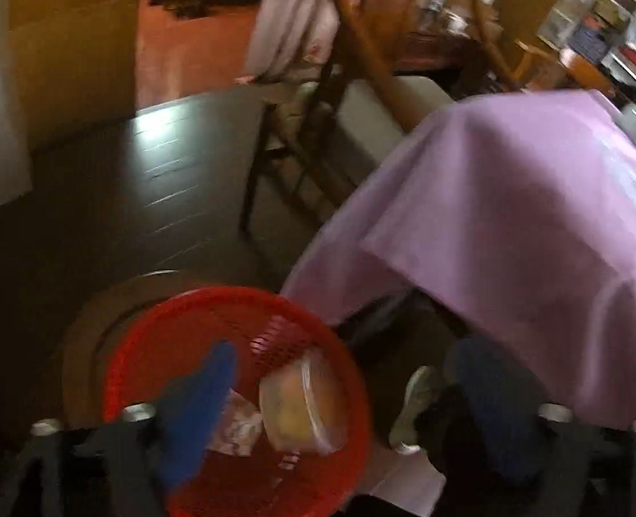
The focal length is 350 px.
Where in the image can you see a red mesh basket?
(147, 341)

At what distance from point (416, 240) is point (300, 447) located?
197mm

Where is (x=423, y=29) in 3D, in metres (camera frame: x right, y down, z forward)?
(0.529, -1.204, 1.499)

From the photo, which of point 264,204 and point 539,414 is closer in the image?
point 539,414

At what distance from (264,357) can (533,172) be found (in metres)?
0.278

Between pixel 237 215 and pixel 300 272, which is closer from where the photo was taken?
pixel 300 272

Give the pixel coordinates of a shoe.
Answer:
(412, 407)

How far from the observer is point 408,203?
0.187 metres

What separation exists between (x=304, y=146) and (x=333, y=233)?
416 millimetres

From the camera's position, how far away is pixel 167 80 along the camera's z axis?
160.7 cm

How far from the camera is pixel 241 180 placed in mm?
1165

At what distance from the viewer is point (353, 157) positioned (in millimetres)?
601

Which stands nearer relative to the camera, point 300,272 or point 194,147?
point 300,272

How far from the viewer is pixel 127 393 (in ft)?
0.761

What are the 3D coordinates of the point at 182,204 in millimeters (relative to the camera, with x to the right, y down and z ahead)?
(-429, -166, 1044)

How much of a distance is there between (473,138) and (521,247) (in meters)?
0.068

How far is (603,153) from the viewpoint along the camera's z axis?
0.917 ft

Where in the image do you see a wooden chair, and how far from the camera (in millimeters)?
(363, 38), 442 millimeters

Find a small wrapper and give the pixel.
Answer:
(235,428)

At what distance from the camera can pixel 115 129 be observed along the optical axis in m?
1.152

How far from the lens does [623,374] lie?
0.144 meters
